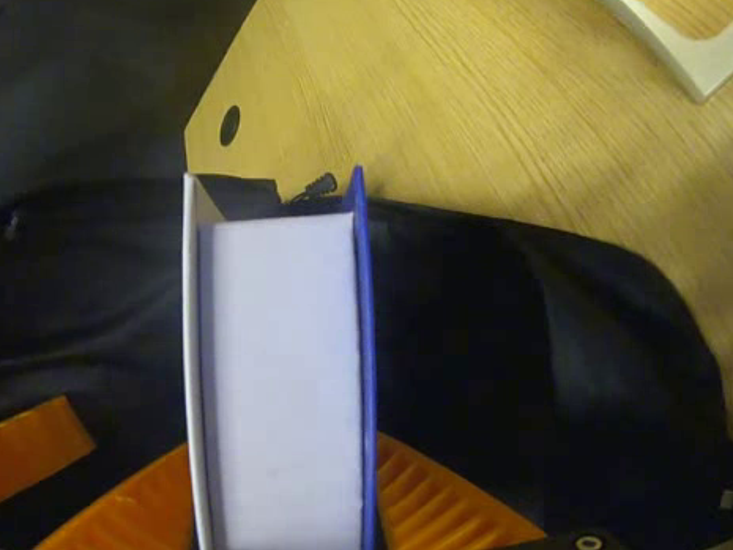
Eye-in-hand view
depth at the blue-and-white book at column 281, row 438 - 10 centimetres.
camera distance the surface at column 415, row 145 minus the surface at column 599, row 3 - 12 centimetres.
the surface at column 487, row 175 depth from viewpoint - 28 centimetres.
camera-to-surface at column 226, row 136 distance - 60 centimetres.
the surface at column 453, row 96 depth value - 30 centimetres.
